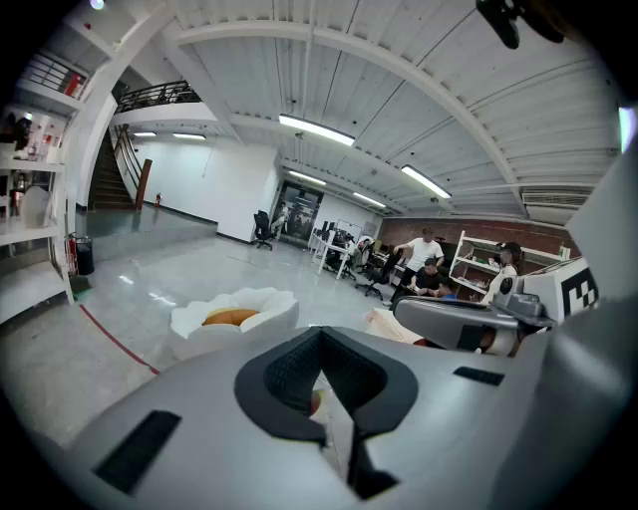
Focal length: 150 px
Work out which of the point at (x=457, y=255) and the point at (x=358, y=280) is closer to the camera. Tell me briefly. That would be the point at (x=457, y=255).
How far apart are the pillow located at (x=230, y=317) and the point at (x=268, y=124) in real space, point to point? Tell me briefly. The distance is about 3.37m.
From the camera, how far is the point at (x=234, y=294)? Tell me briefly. Close to 1.17m.
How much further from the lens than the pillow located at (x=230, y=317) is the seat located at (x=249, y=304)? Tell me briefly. The seat located at (x=249, y=304) sits 0.32m further back.
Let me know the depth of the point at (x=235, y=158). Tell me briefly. 3.47m or so.
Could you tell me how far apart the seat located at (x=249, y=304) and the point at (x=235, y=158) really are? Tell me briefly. They're about 4.25m apart.
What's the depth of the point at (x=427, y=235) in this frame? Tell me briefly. Roughly 2.28m from the viewpoint.
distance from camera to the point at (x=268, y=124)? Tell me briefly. About 2.35m from the camera.
